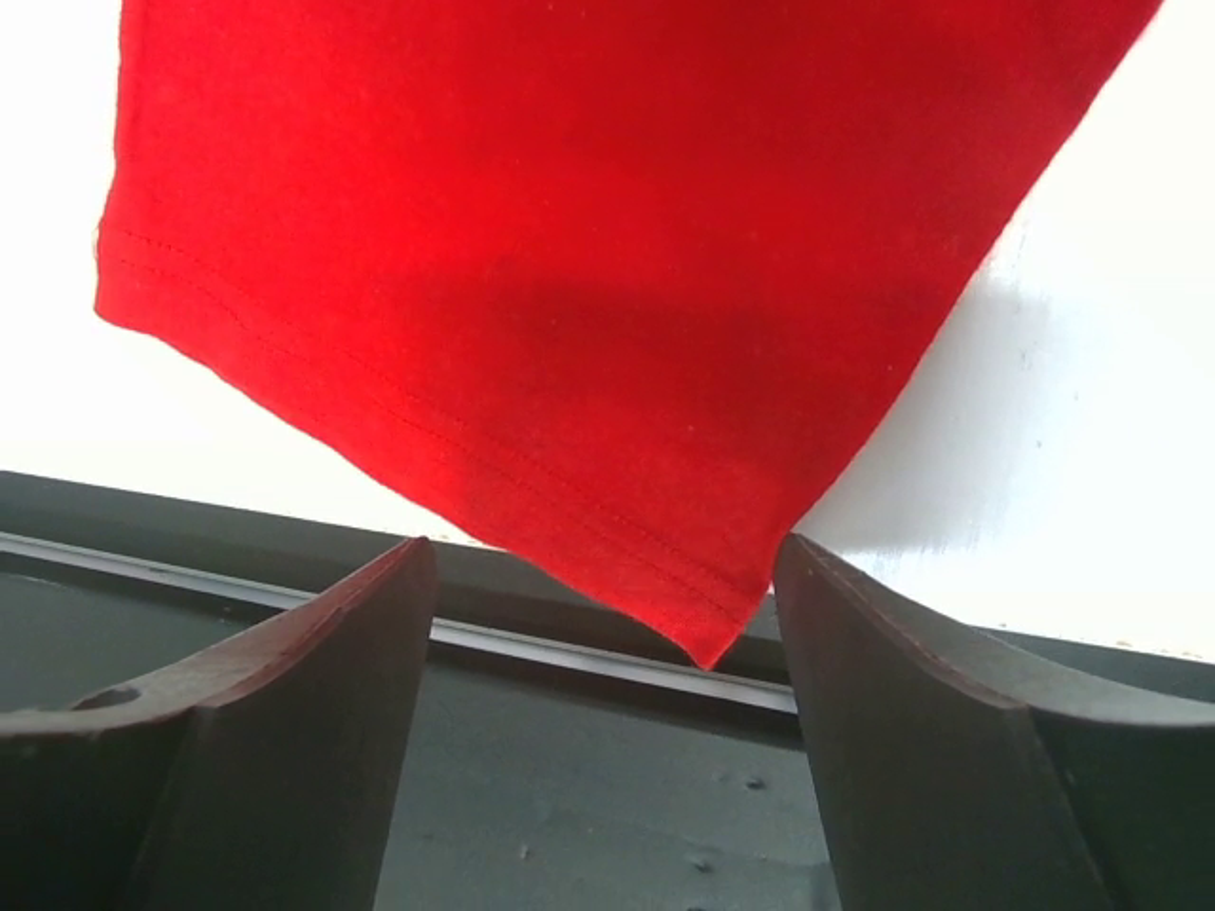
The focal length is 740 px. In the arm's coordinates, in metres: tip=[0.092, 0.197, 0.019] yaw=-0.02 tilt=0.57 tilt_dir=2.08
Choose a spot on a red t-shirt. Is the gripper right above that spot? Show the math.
Red t-shirt: pixel (597, 270)
Going straight down, the gripper lands at: (616, 533)
Gap right in the picture ≈ -0.004 m
Gap up in the picture ≈ 0.054 m
Picture right, in the arm's axes = (cos(yaw), sin(yaw)) = (cos(-0.02), sin(-0.02)) = (1.000, -0.020)
Picture up, in the arm's axes = (-sin(yaw), cos(yaw)) = (0.020, 1.000)
Move = gap right · picture right + gap up · picture up = -0.004 · (1.000, -0.020) + 0.054 · (0.020, 1.000) = (-0.003, 0.054) m
Goal = tip + move = (0.092, 0.197) + (-0.003, 0.054) = (0.089, 0.251) m
Distance to move = √((-0.003)² + 0.054²) = 0.054 m
Lined up (within 0.02 m)? 0.054 ≥ 0.02, so no
